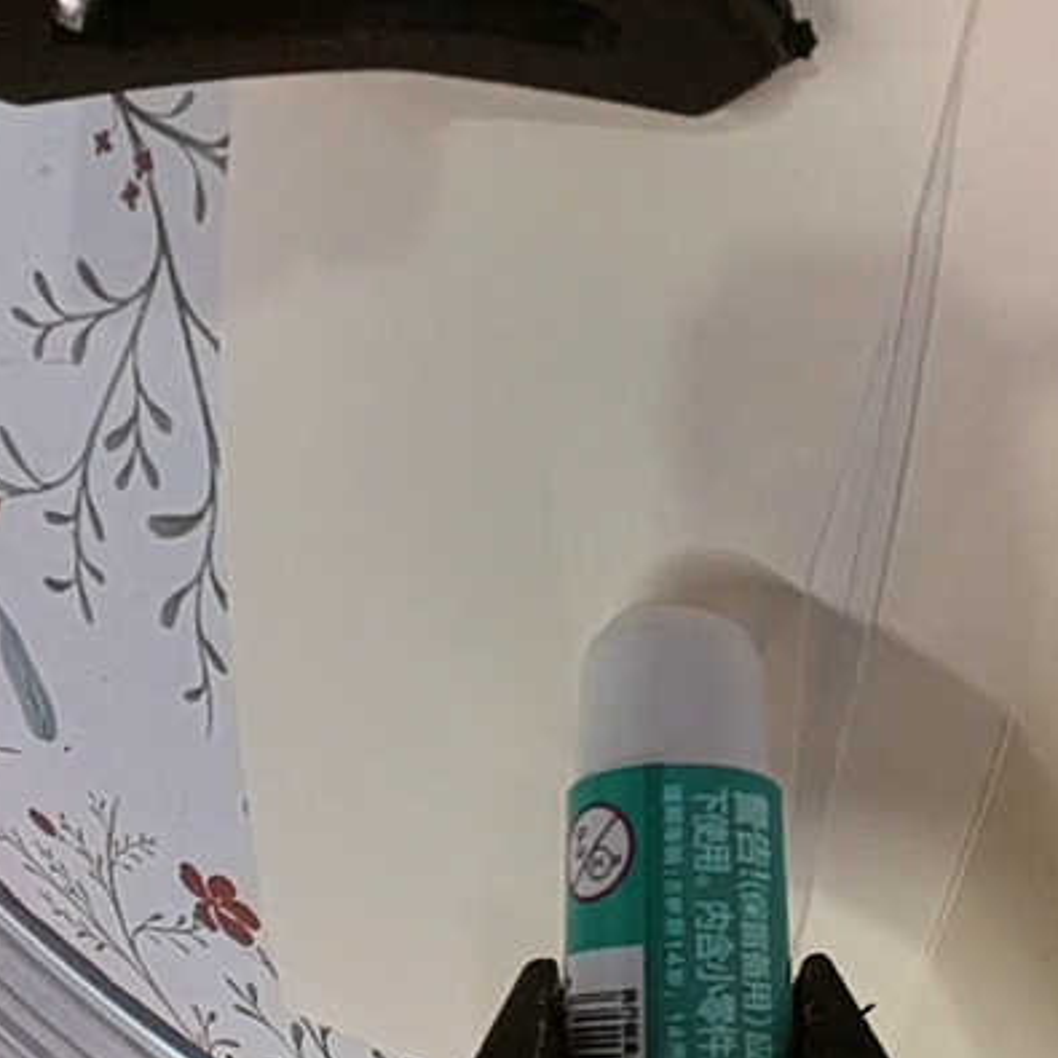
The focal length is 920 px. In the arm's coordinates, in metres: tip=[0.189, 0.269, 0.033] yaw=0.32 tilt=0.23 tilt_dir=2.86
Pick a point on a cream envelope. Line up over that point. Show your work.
Cream envelope: at (571, 357)
Where the gripper would land: (717, 847)
Error right in the image ≈ -0.016 m
Error up in the image ≈ 0.065 m
Image right, in the arm's axes = (cos(yaw), sin(yaw)) = (cos(0.32), sin(0.32)) = (0.949, 0.315)
Image up, in the arm's axes = (-sin(yaw), cos(yaw)) = (-0.315, 0.949)
Move = error right · image right + error up · image up = -0.016 · (0.949, 0.315) + 0.065 · (-0.315, 0.949) = (-0.036, 0.057) m
New position = tip + move = (0.189, 0.269) + (-0.036, 0.057) = (0.153, 0.326) m
Length of the move = √((-0.036)² + 0.057²) = 0.067 m
Lined up already (within 0.02 m)? 0.067 ≥ 0.02, so no
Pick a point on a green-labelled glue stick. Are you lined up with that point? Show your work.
Green-labelled glue stick: at (678, 893)
Where the gripper would land: (717, 847)
Error right in the image ≈ 0.001 m
Error up in the image ≈ 0.023 m (as if seen from straight overhead; perspective puts the point's pixel below the landing spot)
Image right, in the arm's axes = (cos(yaw), sin(yaw)) = (cos(0.32), sin(0.32)) = (0.949, 0.315)
Image up, in the arm's axes = (-sin(yaw), cos(yaw)) = (-0.315, 0.949)
Move = error right · image right + error up · image up = 0.001 · (0.949, 0.315) + 0.023 · (-0.315, 0.949) = (-0.006, 0.022) m
New position = tip + move = (0.189, 0.269) + (-0.006, 0.022) = (0.183, 0.291) m
Length of the move = √((-0.006)² + 0.022²) = 0.023 m
Lined up (within 0.02 m)? 0.023 ≥ 0.02, so no
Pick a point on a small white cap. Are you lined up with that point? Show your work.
Small white cap: at (673, 678)
Where the gripper would land: (717, 847)
Error right in the image ≈ -0.002 m
Error up in the image ≈ 0.035 m
Image right, in the arm's axes = (cos(yaw), sin(yaw)) = (cos(0.32), sin(0.32)) = (0.949, 0.315)
Image up, in the arm's axes = (-sin(yaw), cos(yaw)) = (-0.315, 0.949)
Move = error right · image right + error up · image up = -0.002 · (0.949, 0.315) + 0.035 · (-0.315, 0.949) = (-0.013, 0.033) m
New position = tip + move = (0.189, 0.269) + (-0.013, 0.033) = (0.176, 0.302) m
Length of the move = √((-0.013)² + 0.033²) = 0.035 m
Lined up (within 0.02 m)? 0.035 ≥ 0.02, so no
